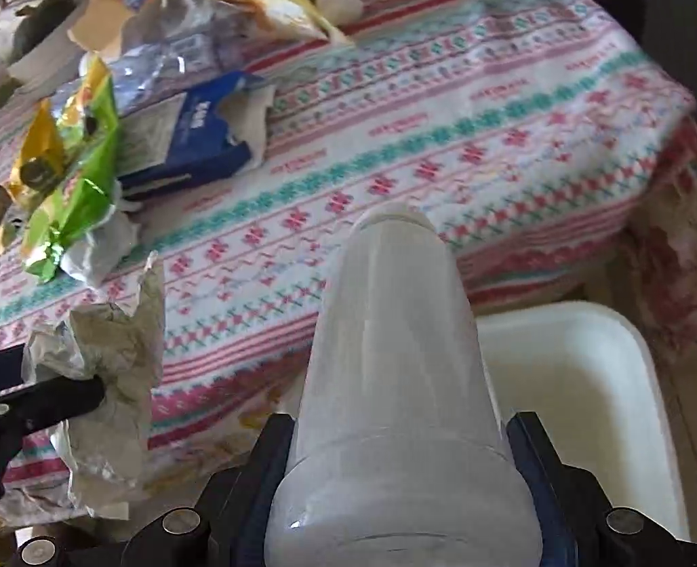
From the cloudy plastic bottle @ (396, 409) to the white bin @ (606, 375) it is 24.4 cm.
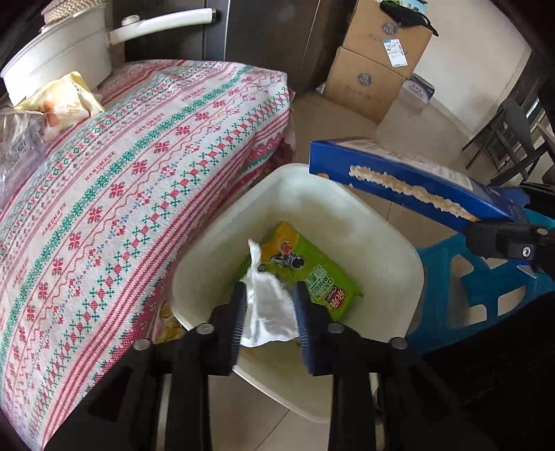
From the patterned cloth @ (139, 167) to pixel (179, 357) it is 16.1 cm.
